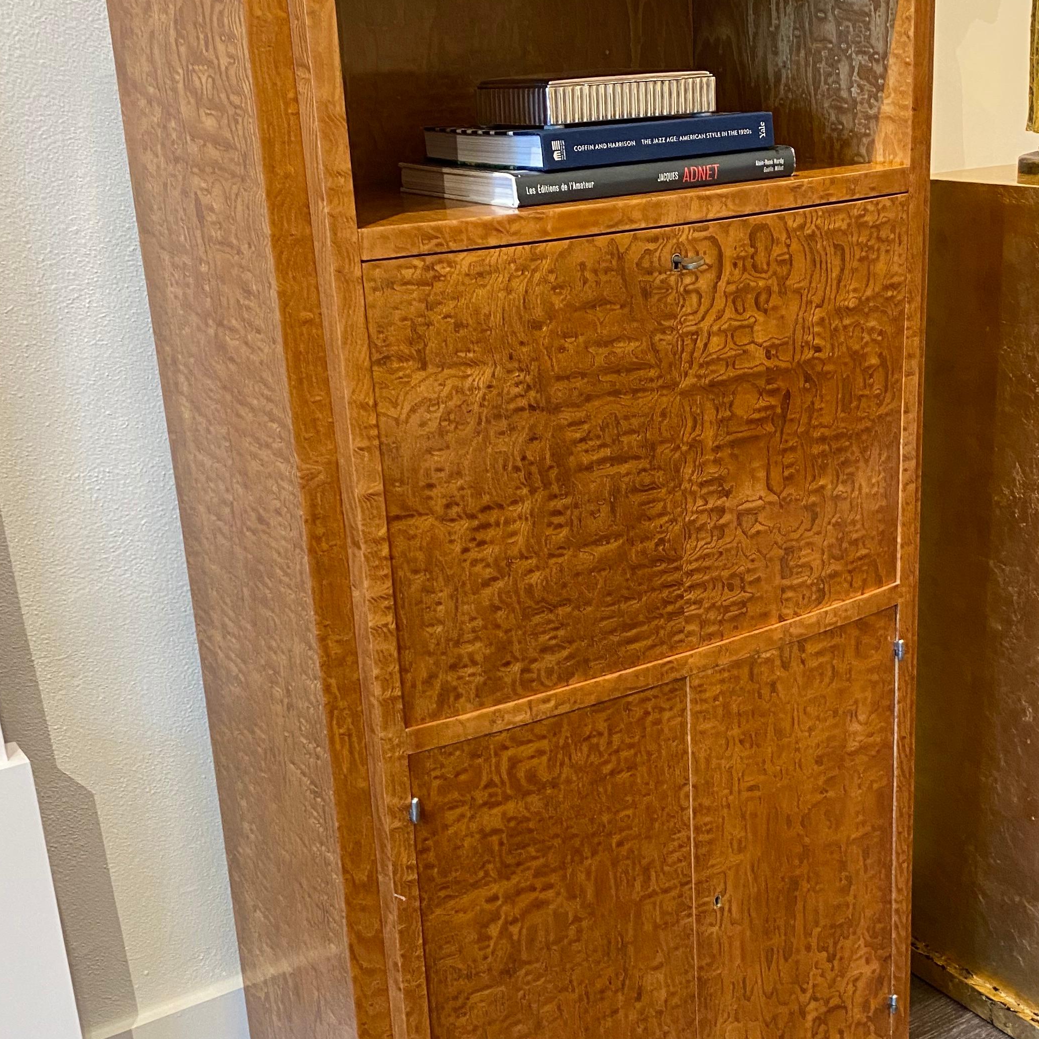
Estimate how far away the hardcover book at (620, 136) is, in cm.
145.5
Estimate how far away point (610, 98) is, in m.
1.464
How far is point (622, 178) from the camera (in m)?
1.456
